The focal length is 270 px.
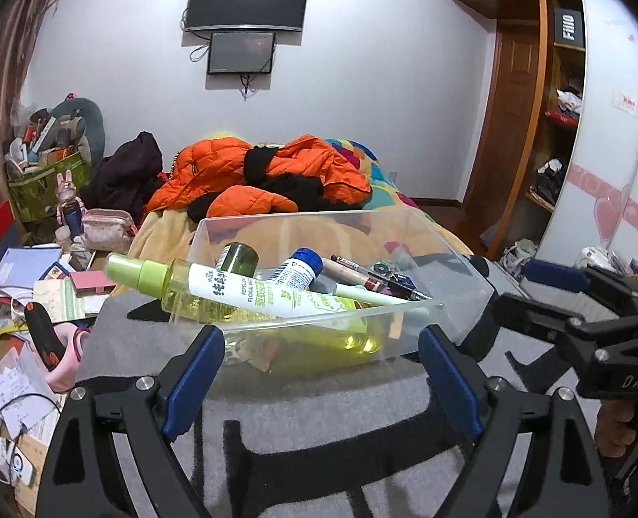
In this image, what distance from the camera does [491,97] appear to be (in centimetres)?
171.1

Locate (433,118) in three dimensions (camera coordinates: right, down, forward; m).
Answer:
(0.951, -1.169, 1.869)

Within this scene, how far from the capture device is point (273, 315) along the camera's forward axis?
0.569ft

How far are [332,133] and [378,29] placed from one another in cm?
89.1

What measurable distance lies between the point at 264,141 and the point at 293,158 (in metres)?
1.058

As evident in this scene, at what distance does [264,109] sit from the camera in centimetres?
153.3

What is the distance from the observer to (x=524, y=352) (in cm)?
23.2

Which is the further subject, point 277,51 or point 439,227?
point 277,51

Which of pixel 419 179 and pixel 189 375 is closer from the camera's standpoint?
pixel 189 375

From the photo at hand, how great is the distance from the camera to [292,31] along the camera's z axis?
3.992 ft

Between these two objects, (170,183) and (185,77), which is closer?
(170,183)

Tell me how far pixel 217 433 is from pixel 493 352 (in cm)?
27.8

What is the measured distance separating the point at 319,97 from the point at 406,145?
82.9 centimetres

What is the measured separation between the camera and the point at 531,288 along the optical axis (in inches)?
45.83

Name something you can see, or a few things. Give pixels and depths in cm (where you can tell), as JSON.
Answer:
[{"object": "yellow-green spray bottle", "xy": [252, 296], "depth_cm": 17.1}, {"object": "pink pouch", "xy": [106, 227], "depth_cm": 64.4}, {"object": "green jar", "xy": [237, 257], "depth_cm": 26.5}, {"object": "clear plastic bin", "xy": [305, 214]}, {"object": "blue-capped tube", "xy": [300, 272], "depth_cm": 26.8}]

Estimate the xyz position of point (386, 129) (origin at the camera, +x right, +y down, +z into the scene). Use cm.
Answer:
(51.4, -99.4, 184.5)

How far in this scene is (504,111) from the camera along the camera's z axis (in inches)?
63.98

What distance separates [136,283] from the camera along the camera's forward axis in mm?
140
